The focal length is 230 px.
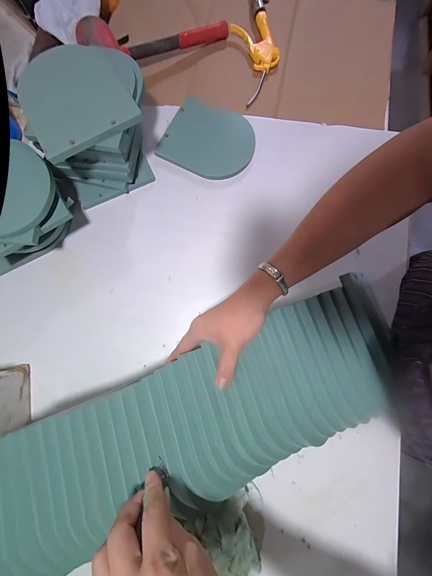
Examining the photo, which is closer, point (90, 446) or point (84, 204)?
point (90, 446)

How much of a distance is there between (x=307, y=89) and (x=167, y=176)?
70.2cm

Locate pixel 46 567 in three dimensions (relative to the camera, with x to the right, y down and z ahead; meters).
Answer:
(-0.183, 0.301, 0.245)

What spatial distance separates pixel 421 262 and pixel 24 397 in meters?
0.680

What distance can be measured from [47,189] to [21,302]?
210 mm

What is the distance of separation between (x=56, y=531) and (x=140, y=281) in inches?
12.57

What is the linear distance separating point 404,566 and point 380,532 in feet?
4.659

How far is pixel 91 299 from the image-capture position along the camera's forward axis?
1.338 ft

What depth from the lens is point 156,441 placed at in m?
0.261

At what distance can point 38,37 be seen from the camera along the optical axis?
475mm

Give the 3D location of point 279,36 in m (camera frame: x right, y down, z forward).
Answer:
(0.176, -0.693, 0.626)

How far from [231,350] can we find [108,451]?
18.0 cm

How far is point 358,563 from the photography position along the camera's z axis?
0.332 metres

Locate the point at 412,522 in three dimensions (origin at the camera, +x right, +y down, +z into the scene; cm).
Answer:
(98.3, 117.1, 113.5)

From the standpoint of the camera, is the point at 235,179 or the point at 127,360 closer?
the point at 127,360

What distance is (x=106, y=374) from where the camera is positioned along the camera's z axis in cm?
38.3

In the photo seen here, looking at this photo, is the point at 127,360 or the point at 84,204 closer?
the point at 127,360

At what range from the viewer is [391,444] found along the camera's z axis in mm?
362

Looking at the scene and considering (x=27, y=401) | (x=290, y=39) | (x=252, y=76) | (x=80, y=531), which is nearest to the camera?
(x=80, y=531)

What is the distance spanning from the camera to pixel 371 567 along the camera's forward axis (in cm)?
33.0

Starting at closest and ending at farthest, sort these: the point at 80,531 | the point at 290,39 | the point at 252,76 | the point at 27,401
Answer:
the point at 80,531 < the point at 27,401 < the point at 252,76 < the point at 290,39

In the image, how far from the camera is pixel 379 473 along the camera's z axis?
34.9cm

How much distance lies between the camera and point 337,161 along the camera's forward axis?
47.1 cm
